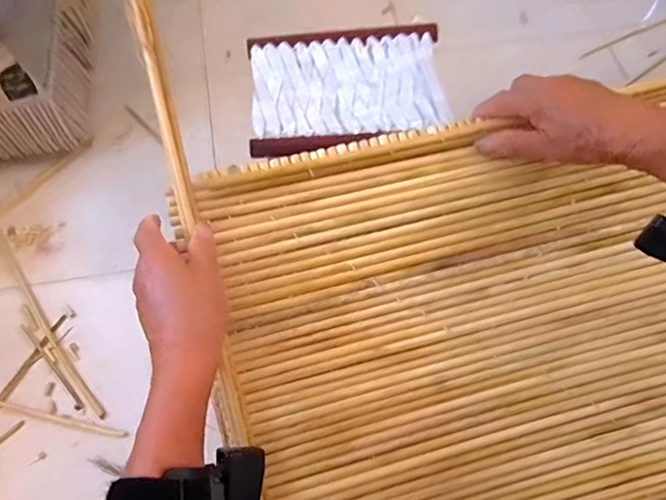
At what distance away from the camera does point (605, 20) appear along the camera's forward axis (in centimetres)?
125.7

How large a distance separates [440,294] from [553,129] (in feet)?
0.505

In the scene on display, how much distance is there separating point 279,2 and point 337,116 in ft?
2.441

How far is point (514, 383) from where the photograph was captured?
41.9cm

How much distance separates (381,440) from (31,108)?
0.902 metres

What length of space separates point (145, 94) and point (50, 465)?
804mm

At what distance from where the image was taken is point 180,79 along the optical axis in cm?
114.0

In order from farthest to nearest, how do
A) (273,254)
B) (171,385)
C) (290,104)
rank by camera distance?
(290,104), (273,254), (171,385)

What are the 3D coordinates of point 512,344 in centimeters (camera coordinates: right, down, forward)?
(15.3, 8.3, 42.5)

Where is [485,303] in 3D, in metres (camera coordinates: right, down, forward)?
(0.131, 0.048, 0.429)

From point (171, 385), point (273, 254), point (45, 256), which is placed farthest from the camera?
point (45, 256)

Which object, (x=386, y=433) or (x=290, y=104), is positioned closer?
(x=386, y=433)

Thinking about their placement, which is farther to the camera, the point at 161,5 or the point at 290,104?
the point at 161,5

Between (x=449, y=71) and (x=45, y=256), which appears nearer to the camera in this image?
(x=45, y=256)

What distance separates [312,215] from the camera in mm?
419

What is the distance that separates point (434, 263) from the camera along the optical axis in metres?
0.429

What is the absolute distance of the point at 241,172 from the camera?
1.382 ft

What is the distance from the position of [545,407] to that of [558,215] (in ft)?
0.543

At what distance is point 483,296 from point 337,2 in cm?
114.9

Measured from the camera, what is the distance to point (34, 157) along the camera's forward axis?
103.5 cm

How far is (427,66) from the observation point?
798 mm

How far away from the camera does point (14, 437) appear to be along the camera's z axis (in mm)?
790

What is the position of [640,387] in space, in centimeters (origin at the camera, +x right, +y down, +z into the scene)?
(26.5, 12.0, 42.9)
